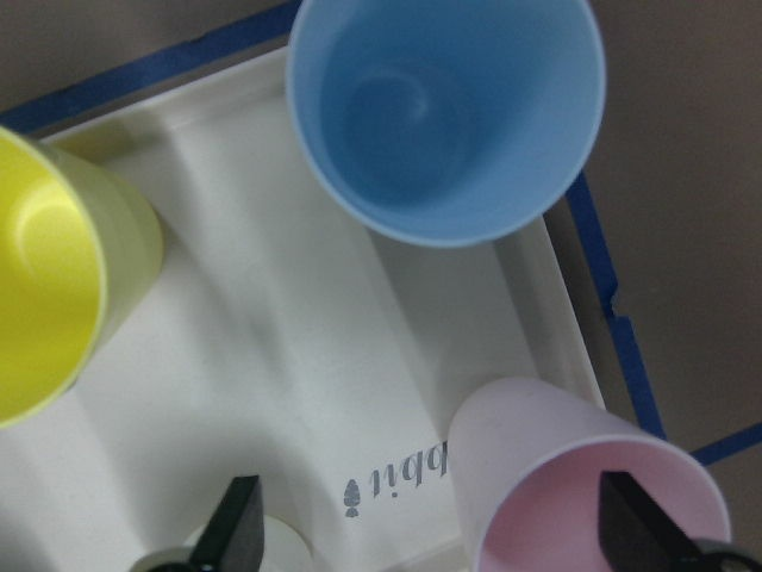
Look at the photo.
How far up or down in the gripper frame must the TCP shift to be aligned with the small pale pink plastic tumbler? up: 10 mm
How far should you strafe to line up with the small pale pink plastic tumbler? right: 31 mm
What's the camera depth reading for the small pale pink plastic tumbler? 162 mm
